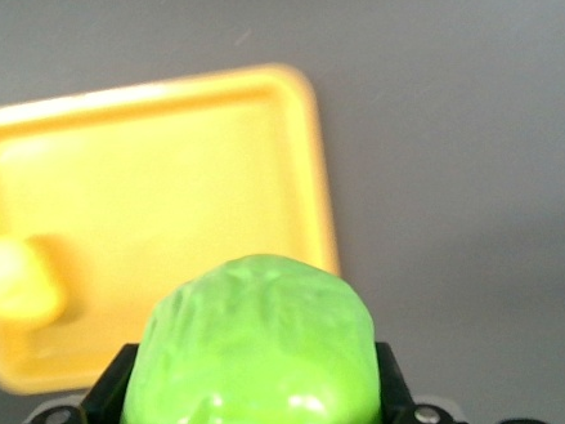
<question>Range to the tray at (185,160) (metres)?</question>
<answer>Close to 0.461 m.</answer>
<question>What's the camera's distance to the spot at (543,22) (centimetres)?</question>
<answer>It's 44.0 cm away.</answer>
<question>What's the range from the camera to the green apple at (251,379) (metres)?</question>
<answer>It's about 0.095 m away.</answer>
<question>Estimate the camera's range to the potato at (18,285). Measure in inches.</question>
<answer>Its depth is about 17.2 in.</answer>
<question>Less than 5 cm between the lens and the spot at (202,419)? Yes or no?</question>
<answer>no</answer>
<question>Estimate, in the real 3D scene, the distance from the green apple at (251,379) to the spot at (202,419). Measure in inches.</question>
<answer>Close to 0.5 in.</answer>
